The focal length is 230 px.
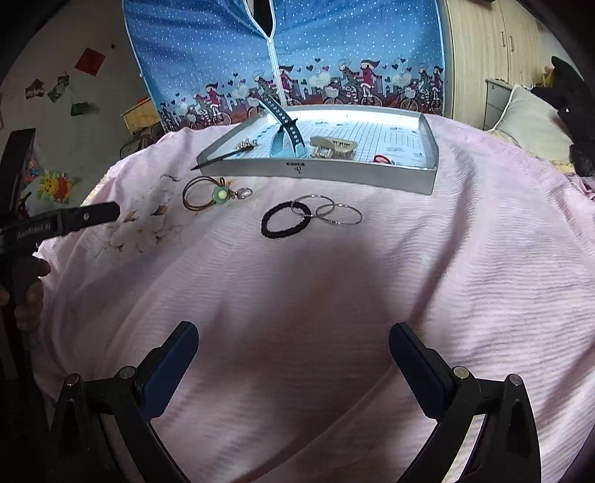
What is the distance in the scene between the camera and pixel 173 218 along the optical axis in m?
0.27

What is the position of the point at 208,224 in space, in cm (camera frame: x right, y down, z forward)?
(-9.8, -3.9, 24.8)

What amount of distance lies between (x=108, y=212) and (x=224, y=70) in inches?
41.04

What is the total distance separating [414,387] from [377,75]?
106.8 cm

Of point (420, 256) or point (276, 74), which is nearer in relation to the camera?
point (420, 256)

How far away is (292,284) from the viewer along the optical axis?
0.17 m

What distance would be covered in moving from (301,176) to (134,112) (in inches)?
66.20

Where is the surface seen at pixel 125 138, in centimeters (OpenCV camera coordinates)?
(-122.4, -87.8, 115.1)

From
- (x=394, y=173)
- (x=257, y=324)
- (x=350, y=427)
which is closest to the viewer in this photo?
(x=350, y=427)

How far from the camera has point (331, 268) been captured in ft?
0.57

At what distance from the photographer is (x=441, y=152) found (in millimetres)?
261

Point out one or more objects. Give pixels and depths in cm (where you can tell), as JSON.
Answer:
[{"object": "hair stick", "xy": [223, 156]}, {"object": "dark studded strap", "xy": [283, 119], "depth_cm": 23.7}, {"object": "pillow", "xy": [536, 119]}, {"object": "green charm", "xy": [222, 195], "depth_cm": 27.3}, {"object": "grey tray", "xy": [335, 175], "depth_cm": 25.0}, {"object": "red band", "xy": [381, 159]}]

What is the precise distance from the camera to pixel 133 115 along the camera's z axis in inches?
42.76

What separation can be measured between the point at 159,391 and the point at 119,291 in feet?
0.59

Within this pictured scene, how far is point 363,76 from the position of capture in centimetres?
69.9

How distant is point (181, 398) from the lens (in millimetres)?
114

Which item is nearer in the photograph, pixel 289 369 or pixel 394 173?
pixel 289 369

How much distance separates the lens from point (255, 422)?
0.10 metres
